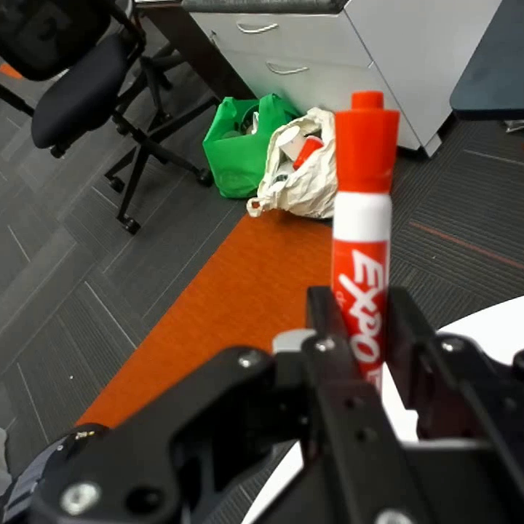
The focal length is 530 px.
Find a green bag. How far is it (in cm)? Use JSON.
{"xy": [236, 151], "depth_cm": 163.2}
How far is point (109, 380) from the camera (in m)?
1.68
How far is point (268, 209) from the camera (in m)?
1.68
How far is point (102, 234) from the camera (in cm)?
219.2
